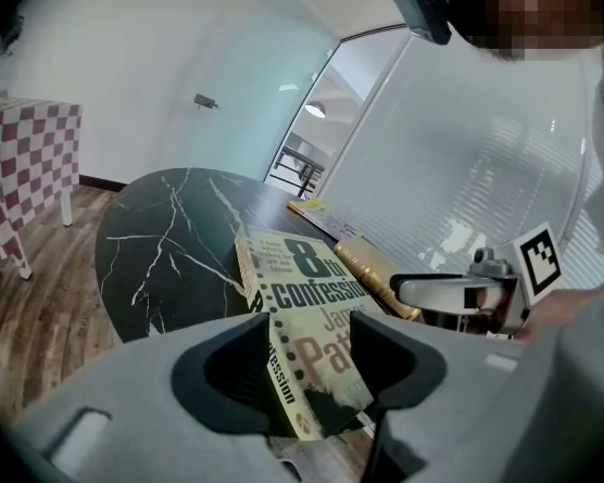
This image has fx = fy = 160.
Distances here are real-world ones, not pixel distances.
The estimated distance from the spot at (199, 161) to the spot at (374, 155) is 1439 mm.
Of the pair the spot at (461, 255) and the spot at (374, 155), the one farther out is the spot at (374, 155).
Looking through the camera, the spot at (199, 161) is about 1280 mm away.
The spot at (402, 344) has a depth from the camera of 54 mm.
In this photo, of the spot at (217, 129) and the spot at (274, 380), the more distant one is the spot at (217, 129).
